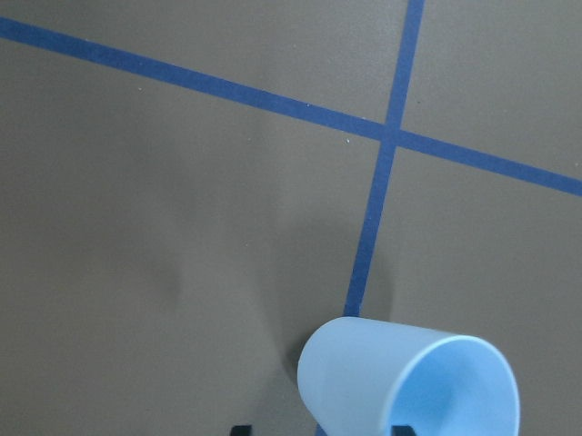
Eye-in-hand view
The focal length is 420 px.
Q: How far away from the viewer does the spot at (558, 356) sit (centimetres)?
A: It's about 27.3 centimetres away.
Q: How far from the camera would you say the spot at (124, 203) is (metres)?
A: Around 0.221 metres.
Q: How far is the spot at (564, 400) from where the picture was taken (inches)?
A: Close to 10.8 inches.
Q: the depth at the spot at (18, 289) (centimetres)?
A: 21.3 centimetres, roughly.
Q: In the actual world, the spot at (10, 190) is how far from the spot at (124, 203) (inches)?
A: 2.1 inches or so.
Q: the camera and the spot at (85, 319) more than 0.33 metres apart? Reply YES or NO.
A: NO
